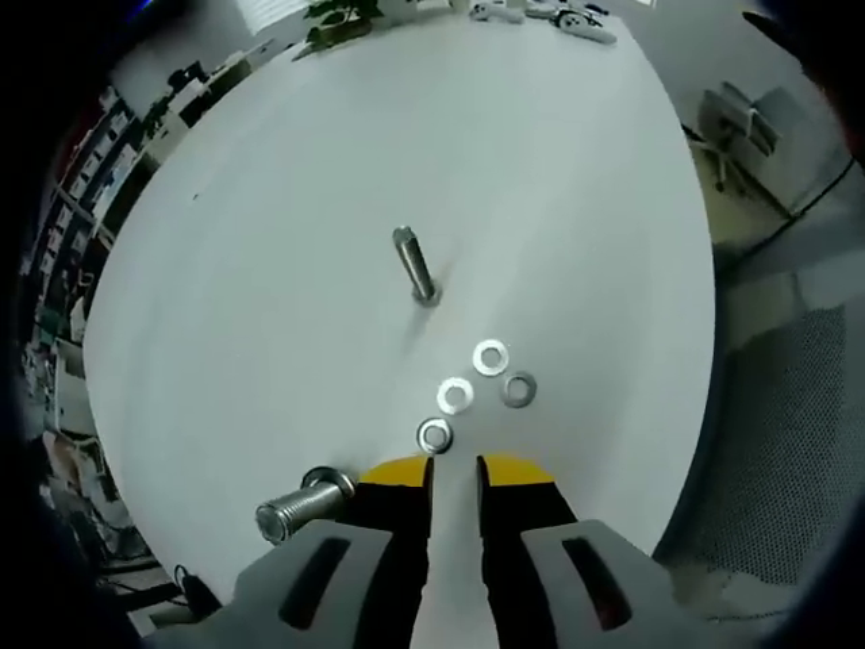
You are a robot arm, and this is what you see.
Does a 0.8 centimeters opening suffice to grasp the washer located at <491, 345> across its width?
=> nope
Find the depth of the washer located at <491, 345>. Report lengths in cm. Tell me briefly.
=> Roughly 15.6 centimeters.
